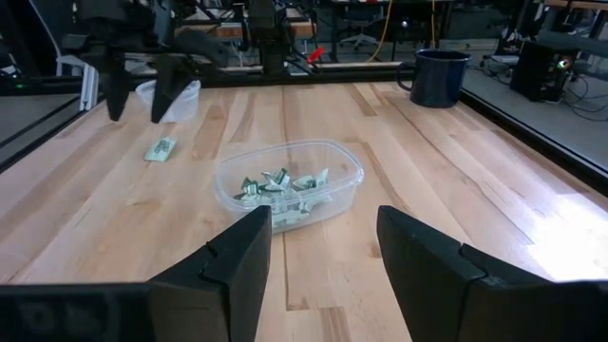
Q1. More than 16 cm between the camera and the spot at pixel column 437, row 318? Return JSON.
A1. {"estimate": false}

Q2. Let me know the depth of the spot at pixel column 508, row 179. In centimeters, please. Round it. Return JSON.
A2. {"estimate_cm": 37}

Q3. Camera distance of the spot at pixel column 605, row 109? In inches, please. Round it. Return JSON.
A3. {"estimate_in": 97}

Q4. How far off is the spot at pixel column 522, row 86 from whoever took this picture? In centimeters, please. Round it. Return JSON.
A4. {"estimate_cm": 278}

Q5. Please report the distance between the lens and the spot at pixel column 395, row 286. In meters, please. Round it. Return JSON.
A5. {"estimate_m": 0.09}

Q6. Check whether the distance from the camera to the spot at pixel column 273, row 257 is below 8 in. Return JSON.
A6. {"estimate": false}

